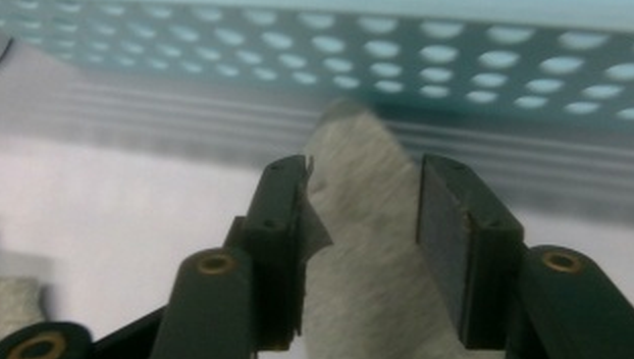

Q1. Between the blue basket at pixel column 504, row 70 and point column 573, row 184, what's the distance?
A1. Approximately 5.5 centimeters.

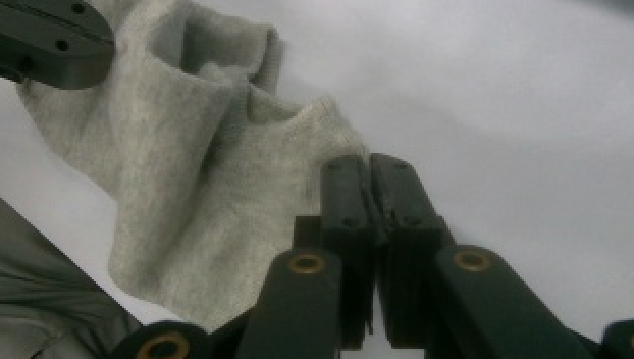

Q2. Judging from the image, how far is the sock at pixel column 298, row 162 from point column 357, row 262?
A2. Approximately 4.0 centimeters.

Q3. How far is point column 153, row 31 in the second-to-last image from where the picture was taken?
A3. Approximately 13.1 centimeters.

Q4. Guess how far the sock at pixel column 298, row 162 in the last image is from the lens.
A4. Approximately 10.7 centimeters.

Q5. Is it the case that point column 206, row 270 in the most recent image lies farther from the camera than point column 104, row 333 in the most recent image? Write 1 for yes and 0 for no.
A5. 0

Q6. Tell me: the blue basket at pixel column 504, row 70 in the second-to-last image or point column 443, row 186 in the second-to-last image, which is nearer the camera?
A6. Point column 443, row 186 in the second-to-last image.

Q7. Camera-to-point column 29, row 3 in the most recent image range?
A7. Approximately 10.1 centimeters.

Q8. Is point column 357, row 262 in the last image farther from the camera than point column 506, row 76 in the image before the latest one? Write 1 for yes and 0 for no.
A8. 0

